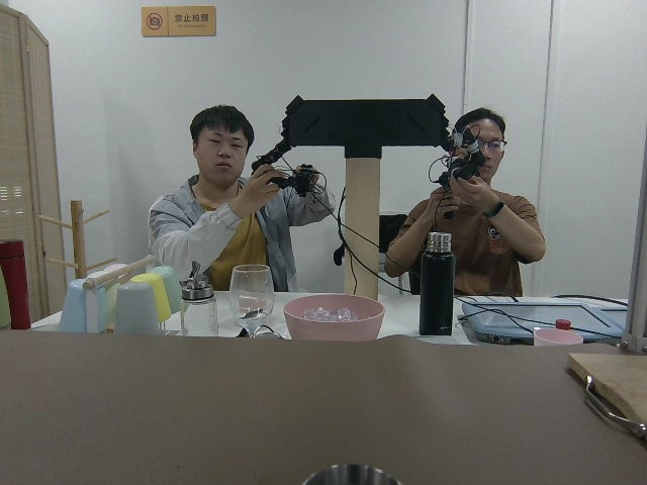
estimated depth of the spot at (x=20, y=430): 45.5 centimeters
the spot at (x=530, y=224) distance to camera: 153.6 centimeters
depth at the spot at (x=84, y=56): 248.0 centimeters
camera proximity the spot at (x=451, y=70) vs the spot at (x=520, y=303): the spot at (x=520, y=303)
